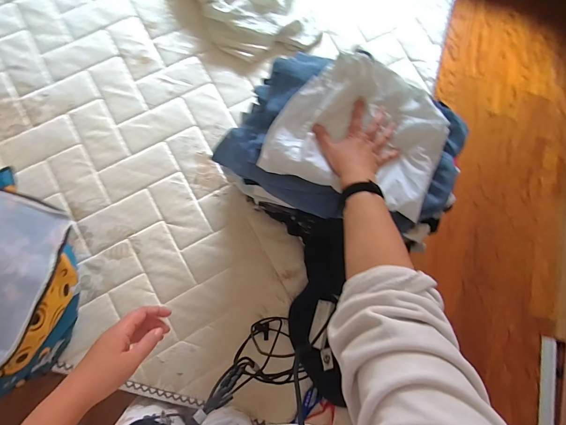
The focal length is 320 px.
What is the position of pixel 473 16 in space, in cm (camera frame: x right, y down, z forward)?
(96.5, -98.8, 162.8)

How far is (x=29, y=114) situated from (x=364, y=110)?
37.30 inches

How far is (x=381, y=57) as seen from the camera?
3.446ft

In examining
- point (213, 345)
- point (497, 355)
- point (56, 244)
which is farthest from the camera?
point (497, 355)

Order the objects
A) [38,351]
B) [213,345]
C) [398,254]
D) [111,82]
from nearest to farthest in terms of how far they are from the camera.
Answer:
[398,254], [38,351], [213,345], [111,82]

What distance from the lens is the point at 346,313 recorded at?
0.348 meters

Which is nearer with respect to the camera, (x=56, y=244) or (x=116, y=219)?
(x=56, y=244)

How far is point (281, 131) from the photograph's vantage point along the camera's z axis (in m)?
0.580

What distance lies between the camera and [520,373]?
1358 mm

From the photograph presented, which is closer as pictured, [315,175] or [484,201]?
[315,175]

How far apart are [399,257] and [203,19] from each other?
3.144ft

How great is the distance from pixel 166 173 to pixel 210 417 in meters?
0.625

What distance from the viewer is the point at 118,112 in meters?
0.945

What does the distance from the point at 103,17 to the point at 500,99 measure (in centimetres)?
176.4

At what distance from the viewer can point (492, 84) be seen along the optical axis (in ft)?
5.220

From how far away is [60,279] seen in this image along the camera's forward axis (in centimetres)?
68.5

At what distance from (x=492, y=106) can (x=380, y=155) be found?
4.436 feet

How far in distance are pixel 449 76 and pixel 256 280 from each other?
4.738 ft

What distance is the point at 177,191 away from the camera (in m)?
0.924

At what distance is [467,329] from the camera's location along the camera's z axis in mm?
1389

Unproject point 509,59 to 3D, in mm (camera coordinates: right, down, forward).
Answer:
(1135, -765, 1617)

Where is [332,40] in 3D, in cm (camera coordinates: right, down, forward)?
(16.3, -56.0, 105.1)

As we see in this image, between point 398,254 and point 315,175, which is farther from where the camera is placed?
point 315,175
